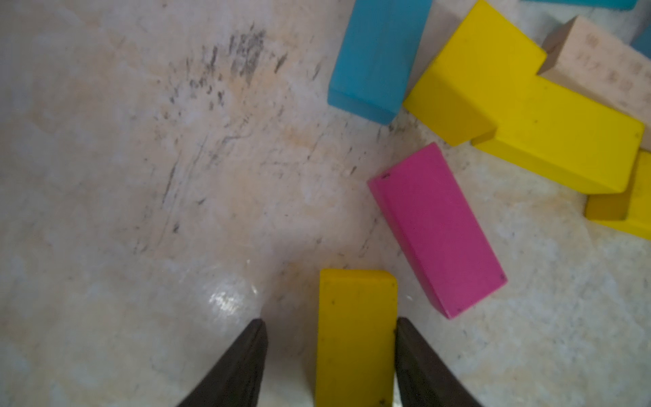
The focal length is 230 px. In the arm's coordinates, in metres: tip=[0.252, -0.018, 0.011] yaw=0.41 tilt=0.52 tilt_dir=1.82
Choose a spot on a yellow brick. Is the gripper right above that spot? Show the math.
Yellow brick: pixel (355, 303)
Spot straight below the gripper: (329, 330)
Offset right in the image ≈ 0.009 m
Offset up in the image ≈ 0.013 m
Image right, in the arm's axes = (cos(yaw), sin(yaw)) = (cos(0.41), sin(0.41)) = (0.917, 0.399)
Image up, in the arm's axes = (-sin(yaw), cos(yaw)) = (-0.399, 0.917)
Move = offset right × image right + offset up × image up = 0.009 × (0.917, 0.399) + 0.013 × (-0.399, 0.917) = (0.003, 0.016) m
New position = tip + move = (0.252, -0.018) + (0.003, 0.016) = (0.255, -0.002) m
Length of the move = √(0.003² + 0.016²) = 0.016 m
Lined up (within 0.02 m)? 0.016 < 0.02, so yes
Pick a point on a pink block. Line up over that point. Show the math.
Pink block: pixel (436, 229)
Spot straight below the gripper: (329, 330)
Offset right in the image ≈ 0.040 m
Offset up in the image ≈ 0.039 m
Image right, in the arm's axes = (cos(yaw), sin(yaw)) = (cos(0.41), sin(0.41)) = (0.917, 0.399)
Image up, in the arm's axes = (-sin(yaw), cos(yaw)) = (-0.399, 0.917)
Move = offset right × image right + offset up × image up = 0.040 × (0.917, 0.399) + 0.039 × (-0.399, 0.917) = (0.021, 0.052) m
New position = tip + move = (0.252, -0.018) + (0.021, 0.052) = (0.273, 0.034) m
Length of the move = √(0.021² + 0.052²) = 0.056 m
Lined up before the move (within 0.02 m)? 0.056 ≥ 0.02, so no
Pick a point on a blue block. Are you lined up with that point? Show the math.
Blue block: pixel (377, 56)
Spot straight below the gripper: (329, 330)
Offset right in the image ≈ 0.018 m
Offset up in the image ≈ 0.101 m
Image right, in the arm's axes = (cos(yaw), sin(yaw)) = (cos(0.41), sin(0.41)) = (0.917, 0.399)
Image up, in the arm's axes = (-sin(yaw), cos(yaw)) = (-0.399, 0.917)
Move = offset right × image right + offset up × image up = 0.018 × (0.917, 0.399) + 0.101 × (-0.399, 0.917) = (-0.024, 0.100) m
New position = tip + move = (0.252, -0.018) + (-0.024, 0.100) = (0.228, 0.082) m
Length of the move = √((-0.024)² + 0.100²) = 0.103 m
Lined up (within 0.02 m)? 0.103 ≥ 0.02, so no
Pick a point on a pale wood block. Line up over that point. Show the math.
Pale wood block: pixel (599, 66)
Spot straight below the gripper: (329, 330)
Offset right in the image ≈ 0.112 m
Offset up in the image ≈ 0.103 m
Image right, in the arm's axes = (cos(yaw), sin(yaw)) = (cos(0.41), sin(0.41)) = (0.917, 0.399)
Image up, in the arm's axes = (-sin(yaw), cos(yaw)) = (-0.399, 0.917)
Move = offset right × image right + offset up × image up = 0.112 × (0.917, 0.399) + 0.103 × (-0.399, 0.917) = (0.062, 0.139) m
New position = tip + move = (0.252, -0.018) + (0.062, 0.139) = (0.314, 0.121) m
Length of the move = √(0.062² + 0.139²) = 0.152 m
Lined up before the move (within 0.02 m)? 0.152 ≥ 0.02, so no
